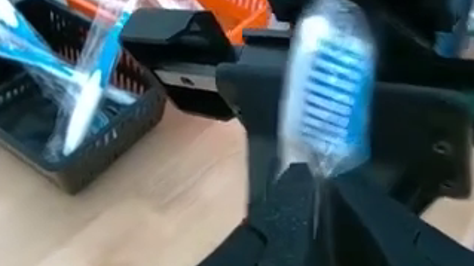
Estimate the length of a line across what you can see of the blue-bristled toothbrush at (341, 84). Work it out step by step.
Actual size ≈ 2.4 cm
Opposite edges: (285, 80), (373, 87)
Apparent size = √((373 − 285)² + (87 − 80)²) = 88 px
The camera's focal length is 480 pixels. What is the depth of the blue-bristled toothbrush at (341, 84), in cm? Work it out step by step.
Depth = focal length × actual size ÷ apparent size = 480 × 2.4 ÷ 88 = 13.1 cm
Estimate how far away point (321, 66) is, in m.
0.13
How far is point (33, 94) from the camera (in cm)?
36.7
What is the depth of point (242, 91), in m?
0.15
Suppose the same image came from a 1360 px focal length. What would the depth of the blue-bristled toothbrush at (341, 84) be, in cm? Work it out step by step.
Depth = focal length × actual size ÷ apparent size = 1360 × 2.4 ÷ 88 = 37.1 cm
